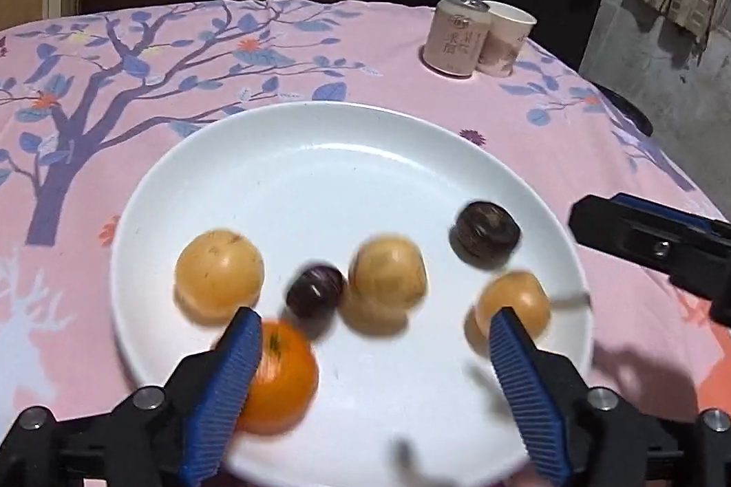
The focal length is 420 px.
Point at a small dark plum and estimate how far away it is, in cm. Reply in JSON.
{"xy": [316, 290], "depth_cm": 18.0}
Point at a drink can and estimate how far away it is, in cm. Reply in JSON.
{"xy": [453, 46], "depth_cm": 45.0}
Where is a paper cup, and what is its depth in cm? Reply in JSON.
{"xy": [509, 39], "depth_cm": 46.8}
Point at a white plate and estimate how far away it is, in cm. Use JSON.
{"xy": [354, 170], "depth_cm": 29.4}
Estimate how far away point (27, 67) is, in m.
0.323
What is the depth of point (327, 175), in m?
0.285
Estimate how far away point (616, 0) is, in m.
1.416
